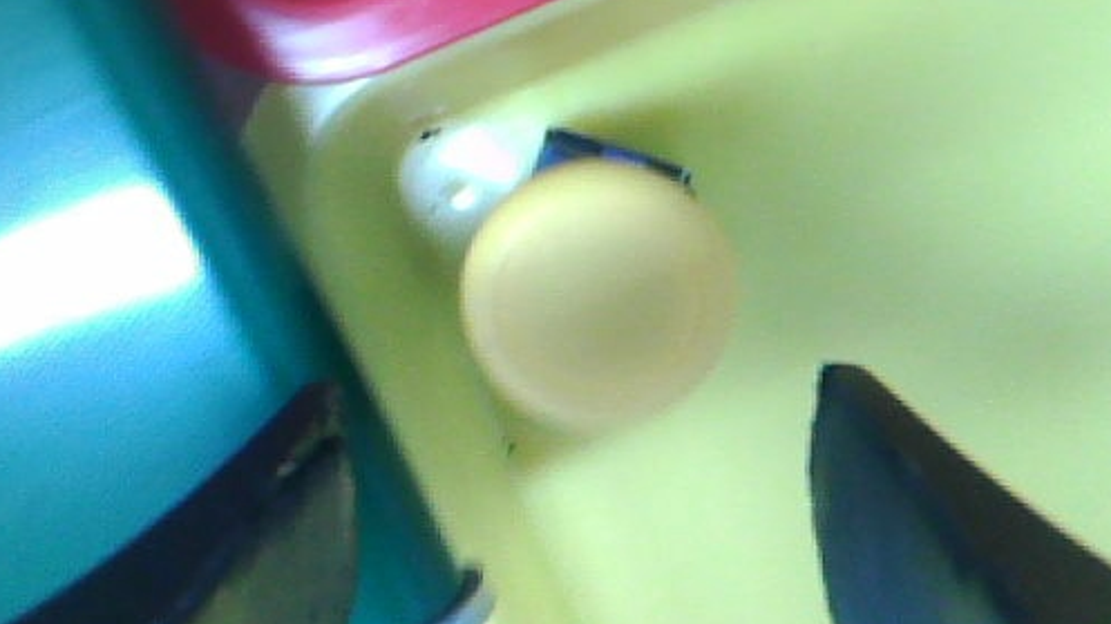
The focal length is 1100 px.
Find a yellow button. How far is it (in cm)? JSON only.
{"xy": [597, 276], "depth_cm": 15.0}
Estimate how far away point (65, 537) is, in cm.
15.9
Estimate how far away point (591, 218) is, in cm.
14.9
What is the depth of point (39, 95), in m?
0.153
